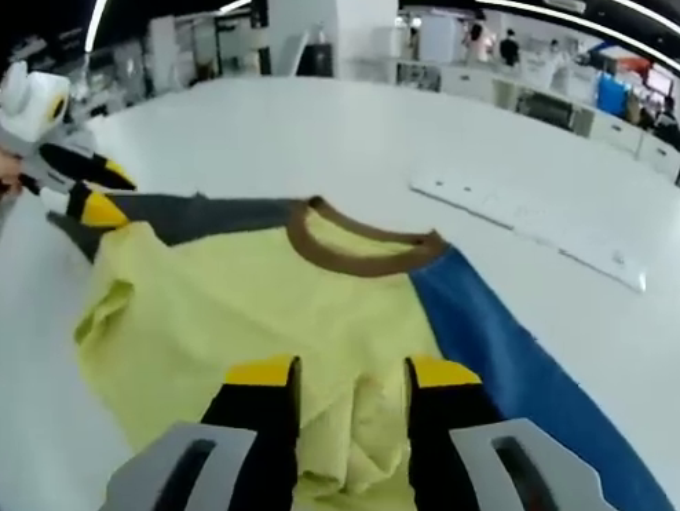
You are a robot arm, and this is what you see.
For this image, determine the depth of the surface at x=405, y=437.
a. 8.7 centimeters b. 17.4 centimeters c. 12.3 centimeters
c
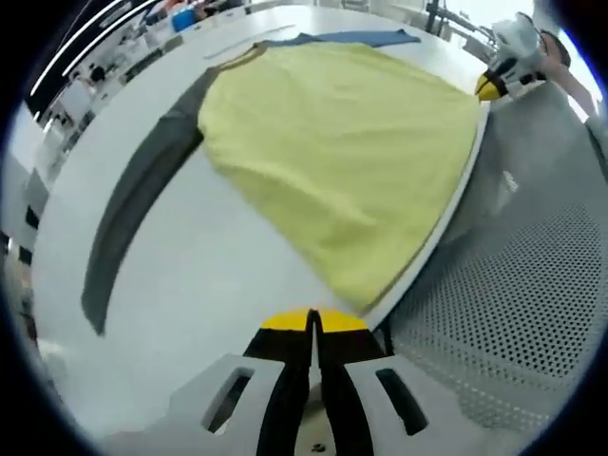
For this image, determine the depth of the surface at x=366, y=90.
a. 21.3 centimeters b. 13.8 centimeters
a
